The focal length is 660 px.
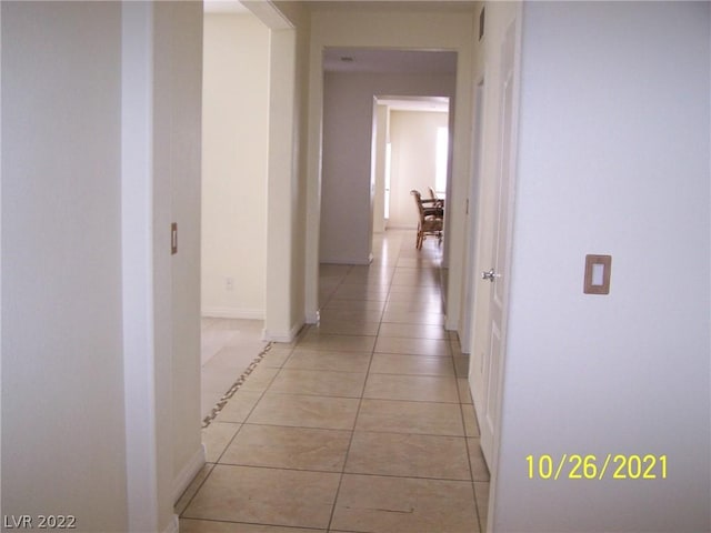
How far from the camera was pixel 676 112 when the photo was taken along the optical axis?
193cm

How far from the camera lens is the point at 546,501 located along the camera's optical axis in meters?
2.11

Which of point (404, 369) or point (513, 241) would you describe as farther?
point (404, 369)

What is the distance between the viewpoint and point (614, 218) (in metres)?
1.97

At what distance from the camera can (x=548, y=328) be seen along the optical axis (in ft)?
6.68

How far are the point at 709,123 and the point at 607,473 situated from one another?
110 cm

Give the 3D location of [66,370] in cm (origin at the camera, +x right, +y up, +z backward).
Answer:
(-78, -28, -178)

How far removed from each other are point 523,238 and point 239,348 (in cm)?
336

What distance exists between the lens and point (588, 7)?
1914 millimetres

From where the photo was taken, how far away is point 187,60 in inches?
103

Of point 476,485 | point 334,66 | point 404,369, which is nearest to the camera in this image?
point 476,485

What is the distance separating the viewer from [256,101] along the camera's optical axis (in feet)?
18.8

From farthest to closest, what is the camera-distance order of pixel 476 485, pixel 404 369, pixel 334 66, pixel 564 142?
pixel 334 66
pixel 404 369
pixel 476 485
pixel 564 142

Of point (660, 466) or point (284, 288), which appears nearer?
point (660, 466)

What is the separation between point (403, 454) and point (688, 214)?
5.83ft

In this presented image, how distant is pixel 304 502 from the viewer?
8.86ft

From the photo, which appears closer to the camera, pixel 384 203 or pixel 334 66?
pixel 334 66

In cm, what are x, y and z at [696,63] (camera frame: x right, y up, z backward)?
(98, 58, -191)

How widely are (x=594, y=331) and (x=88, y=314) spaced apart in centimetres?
150

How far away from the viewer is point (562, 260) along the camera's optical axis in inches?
79.0

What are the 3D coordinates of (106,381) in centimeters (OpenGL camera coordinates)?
(-75, -35, -200)

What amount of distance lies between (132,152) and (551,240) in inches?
51.0

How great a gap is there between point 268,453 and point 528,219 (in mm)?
1804
